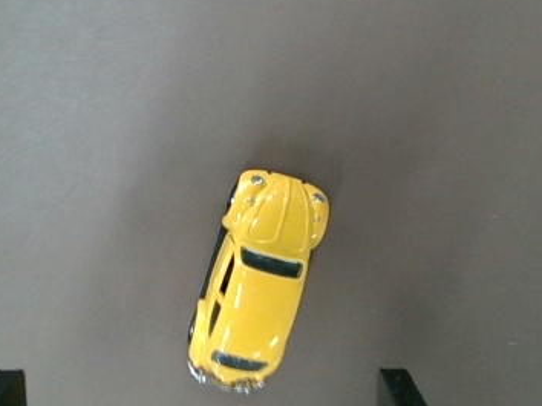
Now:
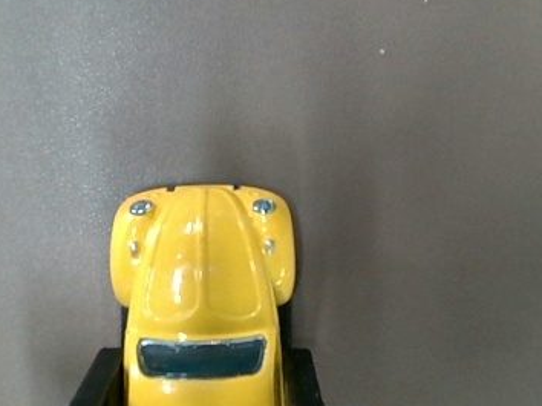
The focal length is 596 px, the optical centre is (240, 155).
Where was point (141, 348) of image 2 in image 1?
moved
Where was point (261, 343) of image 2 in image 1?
moved
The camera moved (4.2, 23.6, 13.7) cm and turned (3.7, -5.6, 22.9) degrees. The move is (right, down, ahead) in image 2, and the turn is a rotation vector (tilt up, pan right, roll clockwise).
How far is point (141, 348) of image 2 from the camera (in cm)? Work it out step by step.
In image 1: it moved, so can't triangulate
Depth ≈ 13.9 cm
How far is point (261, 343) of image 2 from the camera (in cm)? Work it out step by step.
In image 1: it moved, so can't triangulate
Depth ≈ 13.9 cm
